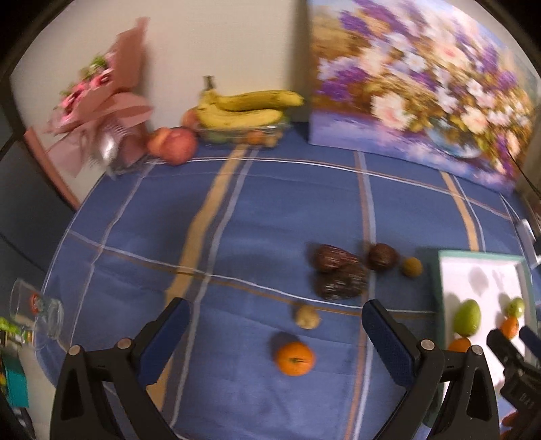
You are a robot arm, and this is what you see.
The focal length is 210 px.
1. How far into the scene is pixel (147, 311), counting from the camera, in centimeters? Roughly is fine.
22 centimeters.
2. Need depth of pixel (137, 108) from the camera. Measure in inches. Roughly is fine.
9 inches.
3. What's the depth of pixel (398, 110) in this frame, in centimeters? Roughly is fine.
27 centimeters.
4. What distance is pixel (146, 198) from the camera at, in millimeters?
328 millimeters.
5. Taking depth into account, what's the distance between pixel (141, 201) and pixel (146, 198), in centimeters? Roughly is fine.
1 centimeter.
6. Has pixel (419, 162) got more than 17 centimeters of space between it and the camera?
Yes.
